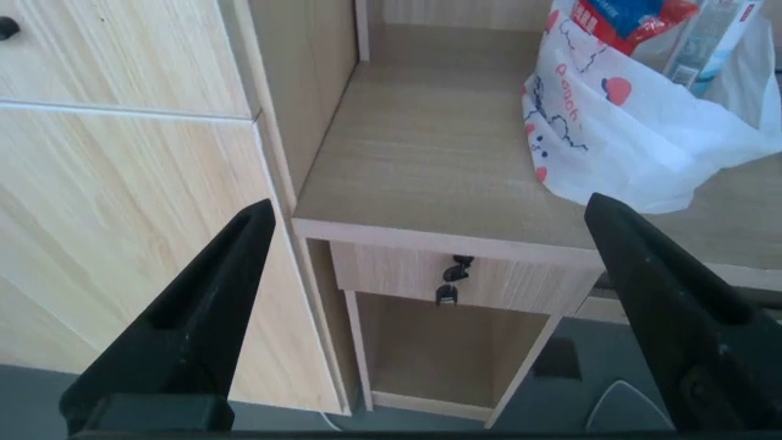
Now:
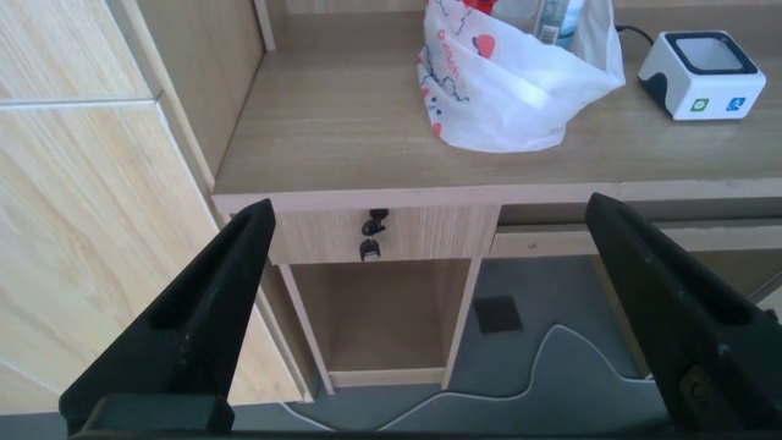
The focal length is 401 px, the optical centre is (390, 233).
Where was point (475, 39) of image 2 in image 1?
[606, 81]
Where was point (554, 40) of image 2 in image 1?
[689, 84]
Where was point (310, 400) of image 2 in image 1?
[349, 413]
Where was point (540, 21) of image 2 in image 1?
[676, 60]
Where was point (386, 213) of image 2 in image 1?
[471, 260]
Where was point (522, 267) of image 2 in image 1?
hidden
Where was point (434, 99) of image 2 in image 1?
[540, 138]
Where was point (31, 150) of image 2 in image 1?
[127, 154]
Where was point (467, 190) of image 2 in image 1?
[570, 251]
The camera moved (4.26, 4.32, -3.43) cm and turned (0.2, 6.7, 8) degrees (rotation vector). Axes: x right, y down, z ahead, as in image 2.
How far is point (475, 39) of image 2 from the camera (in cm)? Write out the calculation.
Match in image 1: (606, 81)
Lens distortion: small
With the camera's turn undone = (606, 81) rotated by (-0.2, -6.7, -8) degrees = (527, 66)
Parallax in x = 527 − 475 = 52 px
Pixels from centre = 527 − 390 = 137 px
Depth = (focal length × move right − pixels from centre × move ahead) / parallax = (401 × 4.26 − 137 × (-3.43)) / 52 = (1708.26 − (-469.91)) / 52 = 2178.17 / 52 = 41.9 cm
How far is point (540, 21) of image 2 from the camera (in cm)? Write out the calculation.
Match in image 1: (676, 60)
Lens distortion: small
With the camera's turn undone = (676, 60) rotated by (-0.2, -6.7, -8) degrees = (586, 41)
Parallax in x = 586 − 540 = 46 px
Pixels from centre = 586 − 390 = 196 px
Depth = (focal length × move right − pixels from centre × move ahead) / parallax = (401 × 4.26 − 196 × (-3.43)) / 46 = (1708.26 − (-672.28)) / 46 = 2380.54 / 46 = 51.8 cm
